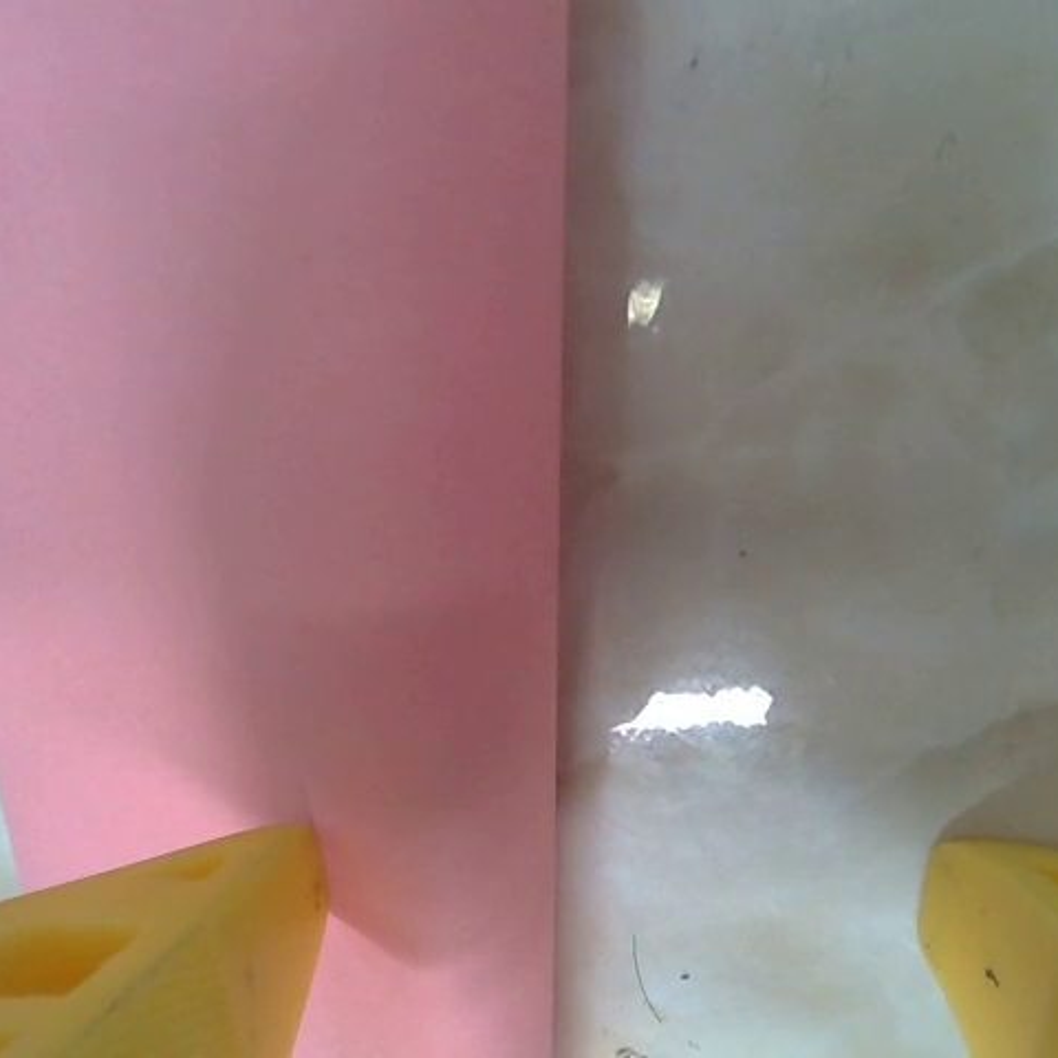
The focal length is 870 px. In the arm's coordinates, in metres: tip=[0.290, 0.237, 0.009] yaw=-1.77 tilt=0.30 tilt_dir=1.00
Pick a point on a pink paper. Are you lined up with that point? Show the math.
Pink paper: at (245, 236)
Spot straight below the gripper: (648, 837)
Gap right in the picture ≈ -0.036 m
Gap up in the picture ≈ 0.064 m
Picture right, in the arm's axes = (cos(yaw), sin(yaw)) = (cos(-1.77), sin(-1.77)) = (-0.198, -0.980)
Picture up, in the arm's axes = (-sin(yaw), cos(yaw)) = (0.980, -0.198)
Move = gap right × picture right + gap up × picture up = -0.036 × (-0.198, -0.980) + 0.064 × (0.980, -0.198) = (0.070, 0.023) m
Goal = tip + move = (0.290, 0.237) + (0.070, 0.023) = (0.360, 0.260) m
Distance to move = √(0.070² + 0.023²) = 0.074 m
Lined up (within 0.02 m)? 0.074 ≥ 0.02, so no
